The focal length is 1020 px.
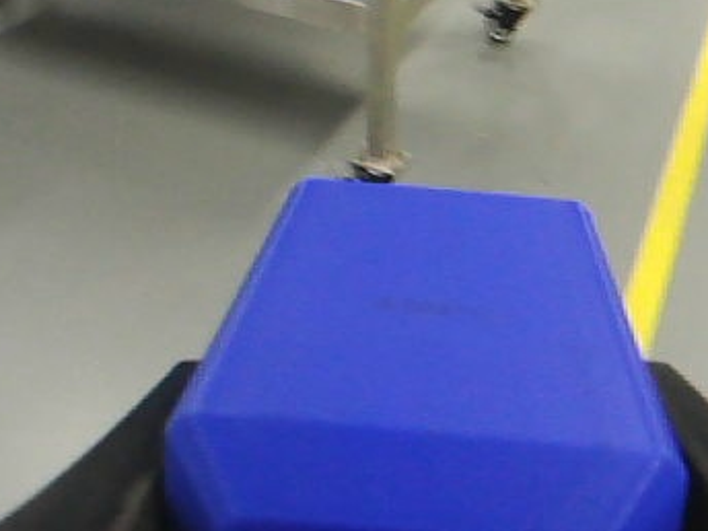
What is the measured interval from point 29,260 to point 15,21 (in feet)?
2.73

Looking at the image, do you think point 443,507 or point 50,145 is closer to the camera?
point 443,507

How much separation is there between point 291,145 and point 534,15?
84.0 centimetres

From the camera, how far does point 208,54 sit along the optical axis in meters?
2.22

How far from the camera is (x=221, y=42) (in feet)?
7.45

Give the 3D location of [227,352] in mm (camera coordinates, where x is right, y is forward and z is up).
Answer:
(-13, 107, -9)

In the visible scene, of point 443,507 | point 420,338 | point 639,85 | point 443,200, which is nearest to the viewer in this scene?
point 443,507

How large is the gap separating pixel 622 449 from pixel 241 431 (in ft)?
0.11

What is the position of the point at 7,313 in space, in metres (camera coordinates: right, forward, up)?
(-0.528, 1.622, -0.071)

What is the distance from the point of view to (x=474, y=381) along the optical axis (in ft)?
0.34

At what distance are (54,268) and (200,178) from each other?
318 millimetres

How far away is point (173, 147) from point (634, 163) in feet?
2.93

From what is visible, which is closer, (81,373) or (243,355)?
(243,355)

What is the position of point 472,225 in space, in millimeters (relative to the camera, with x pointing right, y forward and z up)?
(16, 140, 6)

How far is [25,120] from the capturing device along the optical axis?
6.635 ft

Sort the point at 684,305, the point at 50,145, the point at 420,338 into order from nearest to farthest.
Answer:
1. the point at 420,338
2. the point at 684,305
3. the point at 50,145

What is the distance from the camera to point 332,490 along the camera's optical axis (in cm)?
9.1

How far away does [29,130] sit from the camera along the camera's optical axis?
200.0cm

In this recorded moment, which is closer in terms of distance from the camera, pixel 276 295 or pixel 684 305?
pixel 276 295

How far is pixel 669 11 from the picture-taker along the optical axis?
248.7 centimetres

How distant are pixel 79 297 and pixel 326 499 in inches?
63.41

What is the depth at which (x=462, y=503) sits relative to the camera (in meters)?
0.09

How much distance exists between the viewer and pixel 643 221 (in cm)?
182.4
